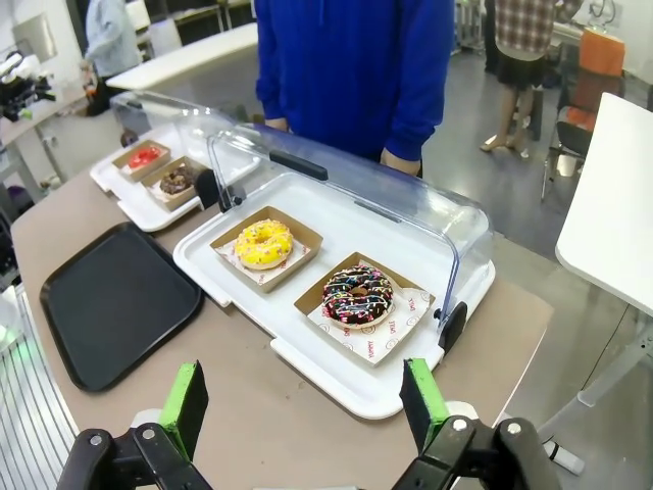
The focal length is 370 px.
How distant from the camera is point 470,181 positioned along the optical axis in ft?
7.391

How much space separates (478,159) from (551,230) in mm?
824

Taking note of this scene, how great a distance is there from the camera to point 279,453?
379mm

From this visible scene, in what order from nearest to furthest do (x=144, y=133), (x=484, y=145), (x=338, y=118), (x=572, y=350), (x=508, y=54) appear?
(x=338, y=118), (x=144, y=133), (x=572, y=350), (x=508, y=54), (x=484, y=145)

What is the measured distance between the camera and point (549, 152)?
2137 mm

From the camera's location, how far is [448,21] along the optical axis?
1.751 feet

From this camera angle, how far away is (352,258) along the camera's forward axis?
53.7 centimetres

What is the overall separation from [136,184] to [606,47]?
2.507 metres

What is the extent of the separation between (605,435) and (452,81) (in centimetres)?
366.2

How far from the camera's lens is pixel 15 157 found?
4.313 feet

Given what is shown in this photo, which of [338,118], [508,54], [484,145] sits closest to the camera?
[338,118]

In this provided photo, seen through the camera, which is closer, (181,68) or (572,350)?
(572,350)

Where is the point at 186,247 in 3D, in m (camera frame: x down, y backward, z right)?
(-0.008, -0.607, -0.243)

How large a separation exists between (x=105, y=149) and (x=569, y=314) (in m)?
2.954

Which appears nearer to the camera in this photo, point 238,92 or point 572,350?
point 572,350

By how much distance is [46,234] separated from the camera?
73.0 cm

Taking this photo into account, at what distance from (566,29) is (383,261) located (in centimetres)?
330.2

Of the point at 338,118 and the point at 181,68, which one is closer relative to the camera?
the point at 338,118

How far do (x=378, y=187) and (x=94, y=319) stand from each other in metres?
0.511

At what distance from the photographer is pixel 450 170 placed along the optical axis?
2347 millimetres

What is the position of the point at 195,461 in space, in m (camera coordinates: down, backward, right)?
(0.251, -0.374, -0.158)

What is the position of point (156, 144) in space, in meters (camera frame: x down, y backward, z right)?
(-0.297, -0.912, -0.468)

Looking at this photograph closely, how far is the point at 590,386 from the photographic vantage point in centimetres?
71.8
